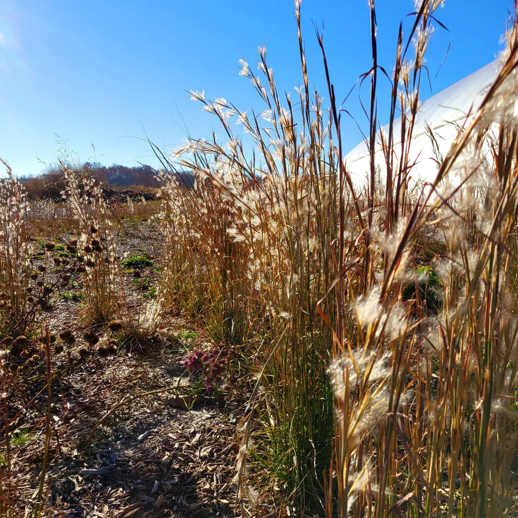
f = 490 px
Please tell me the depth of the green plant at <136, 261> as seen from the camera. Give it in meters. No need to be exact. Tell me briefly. Roughly 4.0 meters.
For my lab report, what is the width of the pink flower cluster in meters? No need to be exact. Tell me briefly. roughly 0.2 meters
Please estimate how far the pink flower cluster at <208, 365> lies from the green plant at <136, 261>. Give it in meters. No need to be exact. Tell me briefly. Approximately 2.0 meters.
